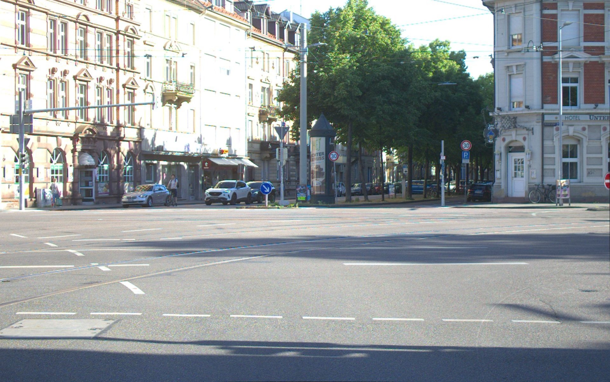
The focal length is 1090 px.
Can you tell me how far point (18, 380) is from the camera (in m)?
7.51

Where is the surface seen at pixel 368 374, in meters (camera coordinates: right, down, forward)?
(0.49, 1.39, 8.17)

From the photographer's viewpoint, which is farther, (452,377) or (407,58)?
(407,58)

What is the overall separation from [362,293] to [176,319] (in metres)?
3.18

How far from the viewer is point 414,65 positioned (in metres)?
69.0

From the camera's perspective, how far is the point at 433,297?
1284cm

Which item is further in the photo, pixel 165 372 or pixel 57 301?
pixel 57 301

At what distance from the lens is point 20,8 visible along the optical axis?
60.4 metres

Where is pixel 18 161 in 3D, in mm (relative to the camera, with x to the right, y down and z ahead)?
(-15671, -1424, 60002)

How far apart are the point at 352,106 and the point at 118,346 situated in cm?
5904

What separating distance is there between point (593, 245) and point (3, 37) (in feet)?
146

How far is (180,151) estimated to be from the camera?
78945 mm

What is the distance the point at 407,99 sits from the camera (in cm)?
6891

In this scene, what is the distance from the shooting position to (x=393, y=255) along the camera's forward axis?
1882 centimetres

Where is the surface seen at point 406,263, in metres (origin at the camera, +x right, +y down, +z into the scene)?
(1.64, 1.20, 17.33)

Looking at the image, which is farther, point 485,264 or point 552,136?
point 552,136

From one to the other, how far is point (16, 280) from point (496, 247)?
383 inches

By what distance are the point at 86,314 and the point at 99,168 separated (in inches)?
2356

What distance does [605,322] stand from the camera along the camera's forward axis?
11.0 meters

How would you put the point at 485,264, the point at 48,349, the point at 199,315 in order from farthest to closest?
the point at 485,264 → the point at 199,315 → the point at 48,349

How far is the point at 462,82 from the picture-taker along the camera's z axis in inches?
3110

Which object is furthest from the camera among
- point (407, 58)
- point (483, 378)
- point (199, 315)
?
point (407, 58)

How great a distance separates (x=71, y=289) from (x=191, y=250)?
651 cm
